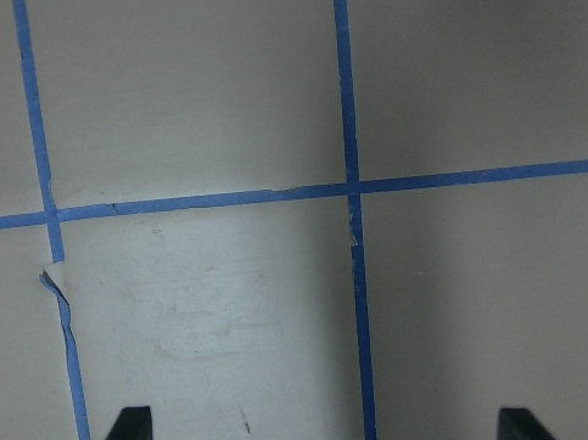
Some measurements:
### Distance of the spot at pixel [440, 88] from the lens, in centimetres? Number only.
43.4

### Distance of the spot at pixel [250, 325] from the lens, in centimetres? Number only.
46.0

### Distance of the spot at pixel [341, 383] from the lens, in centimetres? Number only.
47.0

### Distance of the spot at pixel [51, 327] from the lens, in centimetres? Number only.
45.7

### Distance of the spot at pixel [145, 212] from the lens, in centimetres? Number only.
44.4

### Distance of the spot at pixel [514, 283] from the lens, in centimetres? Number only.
46.0

